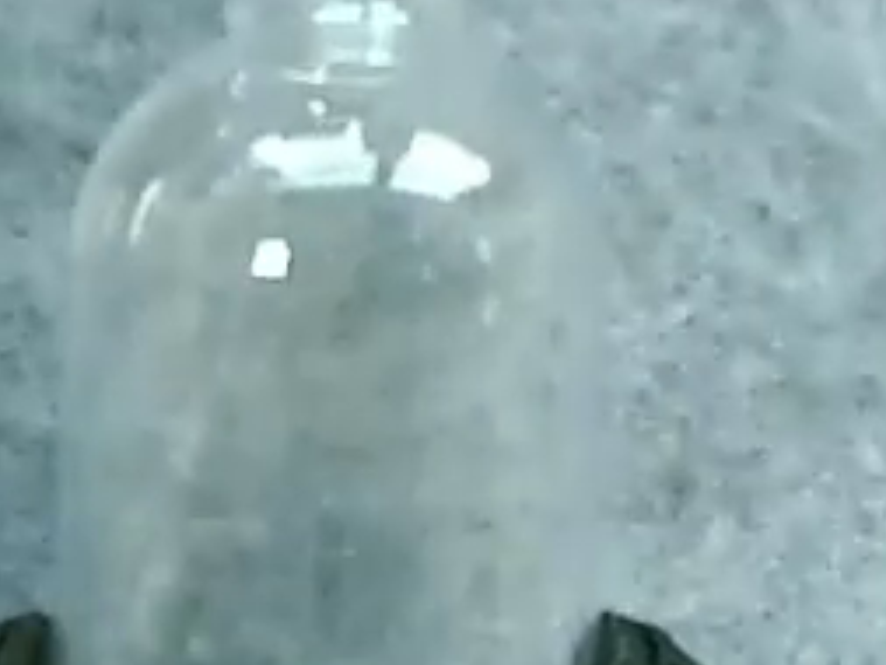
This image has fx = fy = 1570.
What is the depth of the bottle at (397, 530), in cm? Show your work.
True size ≈ 4.6 cm
Edges: (66, 512), (590, 542)
Size in the image = √((590 − 66)² + (542 − 512)²) = 525 px
Depth = focal length × true size ÷ size in the image = 1570 × 4.6 ÷ 525 = 13.8 cm
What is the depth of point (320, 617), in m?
0.130
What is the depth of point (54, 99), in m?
0.143
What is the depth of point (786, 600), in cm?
14.7
